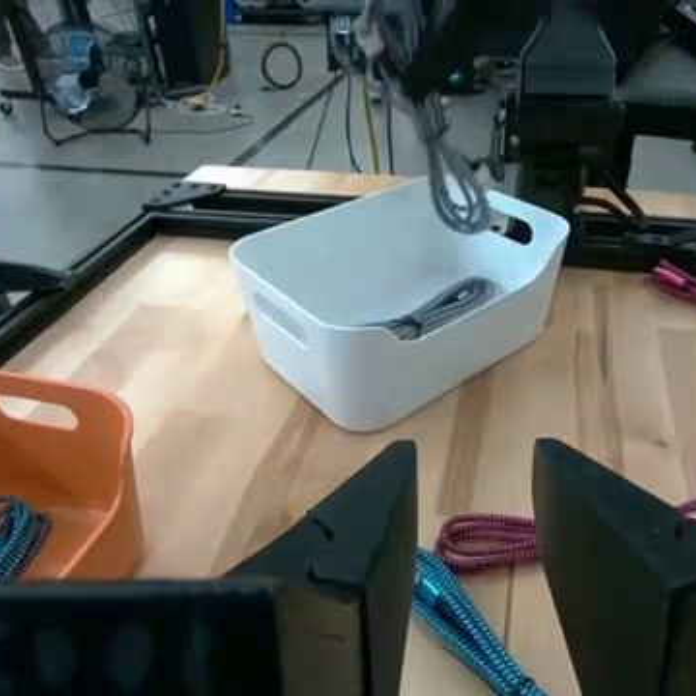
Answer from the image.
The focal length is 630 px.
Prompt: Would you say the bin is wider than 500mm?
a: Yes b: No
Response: b

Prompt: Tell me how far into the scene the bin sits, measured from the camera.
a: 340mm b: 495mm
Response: a

